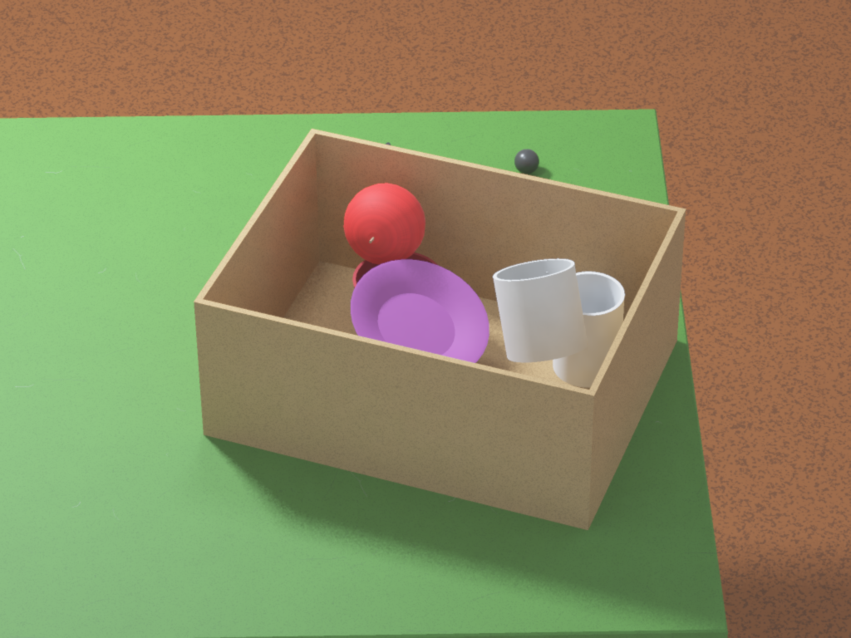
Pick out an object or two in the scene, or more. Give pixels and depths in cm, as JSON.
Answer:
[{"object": "plate", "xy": [420, 310], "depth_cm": 287.0}]

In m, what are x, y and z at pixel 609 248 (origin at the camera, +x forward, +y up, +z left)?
(2.911, 0.071, -0.186)

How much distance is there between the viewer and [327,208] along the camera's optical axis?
9.882 ft

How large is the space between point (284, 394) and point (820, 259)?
4.824ft

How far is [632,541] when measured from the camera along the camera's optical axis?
2.73 metres

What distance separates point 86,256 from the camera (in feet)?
10.09

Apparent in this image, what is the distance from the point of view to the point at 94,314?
2999 mm

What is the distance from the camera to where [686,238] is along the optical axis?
410.4cm

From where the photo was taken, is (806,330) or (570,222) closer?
(570,222)

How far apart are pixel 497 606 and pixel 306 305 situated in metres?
0.48

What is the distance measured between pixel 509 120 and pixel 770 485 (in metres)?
0.71

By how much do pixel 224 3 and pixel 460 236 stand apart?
1697 mm

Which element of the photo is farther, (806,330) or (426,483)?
(806,330)

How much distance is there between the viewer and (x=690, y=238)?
4103mm

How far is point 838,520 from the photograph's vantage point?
11.985ft

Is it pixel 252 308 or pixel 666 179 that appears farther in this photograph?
pixel 666 179

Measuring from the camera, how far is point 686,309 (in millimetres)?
3980

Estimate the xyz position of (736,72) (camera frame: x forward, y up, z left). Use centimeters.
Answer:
(442.3, 37.9, -47.8)
